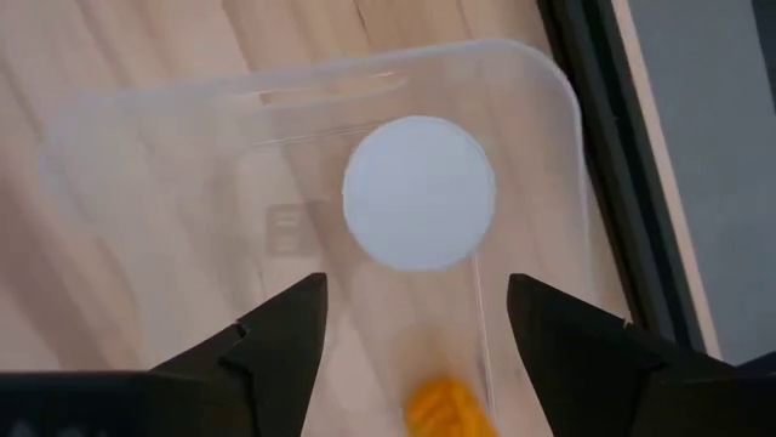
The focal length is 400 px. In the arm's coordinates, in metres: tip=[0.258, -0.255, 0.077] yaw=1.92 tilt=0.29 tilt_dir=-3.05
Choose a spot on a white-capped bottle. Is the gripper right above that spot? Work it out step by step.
White-capped bottle: pixel (417, 192)
Spot straight below the gripper: (417, 277)
Error right in the picture ≈ -0.001 m
Error up in the picture ≈ 0.026 m
Picture right, in the arm's axes = (cos(yaw), sin(yaw)) = (cos(1.92), sin(1.92)) = (-0.342, 0.940)
Picture up, in the arm's axes = (-sin(yaw), cos(yaw)) = (-0.940, -0.342)
Move = error right × picture right + error up × picture up = -0.001 × (-0.342, 0.940) + 0.026 × (-0.940, -0.342) = (-0.024, -0.010) m
Target = tip + move = (0.258, -0.255) + (-0.024, -0.010) = (0.234, -0.265) m
Length of the move = √((-0.024)² + (-0.010)²) = 0.026 m
Lined up (within 0.02 m)? 0.026 ≥ 0.02, so no
